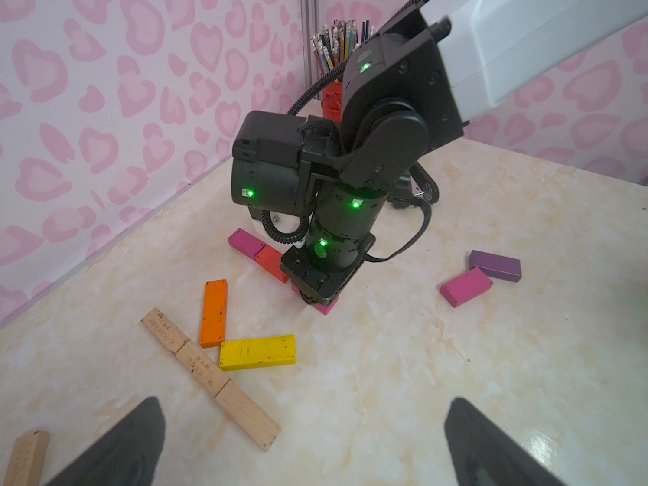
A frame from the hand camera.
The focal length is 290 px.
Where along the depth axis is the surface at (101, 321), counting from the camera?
It's roughly 0.386 meters from the lens.
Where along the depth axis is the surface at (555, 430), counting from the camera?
It's roughly 0.305 meters from the lens.
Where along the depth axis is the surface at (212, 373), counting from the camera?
It's roughly 0.327 meters from the lens.
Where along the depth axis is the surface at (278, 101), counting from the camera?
It's roughly 0.730 meters from the lens.
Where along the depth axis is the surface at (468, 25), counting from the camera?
It's roughly 0.133 meters from the lens.
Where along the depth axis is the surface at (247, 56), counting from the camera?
It's roughly 0.609 meters from the lens.
